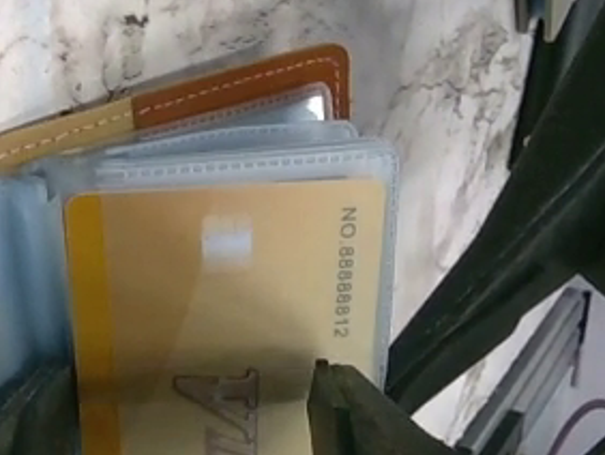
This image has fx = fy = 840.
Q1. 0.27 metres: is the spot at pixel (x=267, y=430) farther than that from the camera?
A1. no

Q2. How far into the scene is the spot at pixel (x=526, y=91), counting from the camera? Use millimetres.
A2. 436 millimetres

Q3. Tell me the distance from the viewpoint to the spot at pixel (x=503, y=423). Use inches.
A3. 21.6 inches

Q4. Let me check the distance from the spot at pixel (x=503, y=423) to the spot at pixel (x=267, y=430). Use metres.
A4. 0.432 metres

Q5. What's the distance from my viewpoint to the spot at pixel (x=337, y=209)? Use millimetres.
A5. 142 millimetres

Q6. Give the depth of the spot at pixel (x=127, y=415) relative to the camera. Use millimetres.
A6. 143 millimetres

